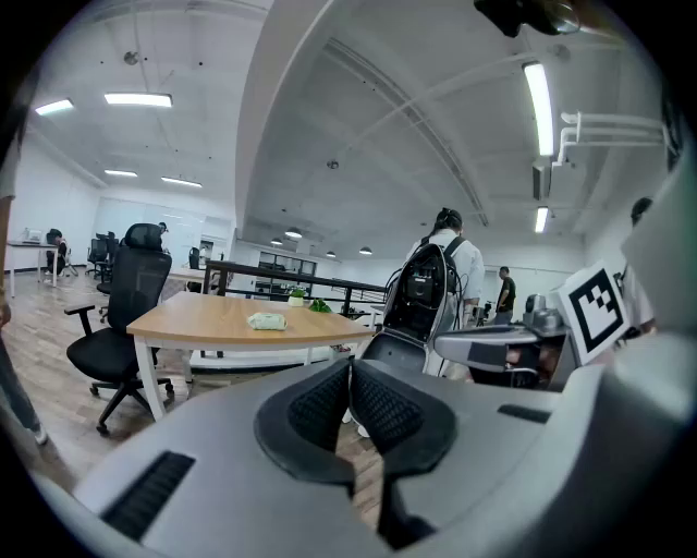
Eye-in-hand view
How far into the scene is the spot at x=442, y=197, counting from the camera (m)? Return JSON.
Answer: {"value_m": 3.599}
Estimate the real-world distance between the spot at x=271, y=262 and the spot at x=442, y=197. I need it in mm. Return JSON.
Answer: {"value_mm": 6219}
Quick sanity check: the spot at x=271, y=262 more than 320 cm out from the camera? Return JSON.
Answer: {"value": true}
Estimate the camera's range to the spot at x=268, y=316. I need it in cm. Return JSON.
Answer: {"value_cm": 71.6}
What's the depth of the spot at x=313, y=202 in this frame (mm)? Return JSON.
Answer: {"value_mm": 4670}
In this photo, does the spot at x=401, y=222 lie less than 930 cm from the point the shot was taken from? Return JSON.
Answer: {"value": true}
